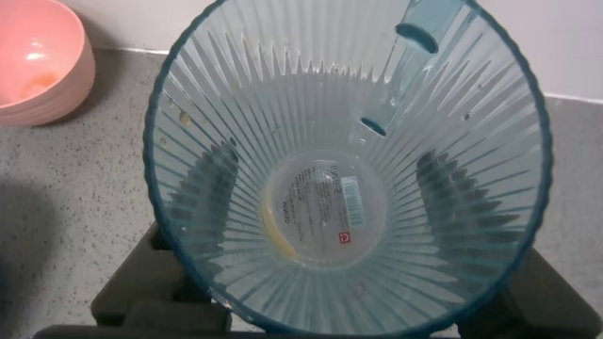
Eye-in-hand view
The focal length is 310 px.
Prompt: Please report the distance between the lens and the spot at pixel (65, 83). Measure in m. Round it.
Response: I'd estimate 0.29 m.

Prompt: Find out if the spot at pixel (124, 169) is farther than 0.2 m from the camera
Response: yes

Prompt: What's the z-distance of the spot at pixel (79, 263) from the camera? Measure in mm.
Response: 289 mm from the camera.

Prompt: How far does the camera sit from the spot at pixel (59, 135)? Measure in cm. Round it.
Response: Roughly 34 cm.

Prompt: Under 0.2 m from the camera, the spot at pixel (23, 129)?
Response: no

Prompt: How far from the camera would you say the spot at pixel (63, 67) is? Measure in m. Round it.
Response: 0.36 m.

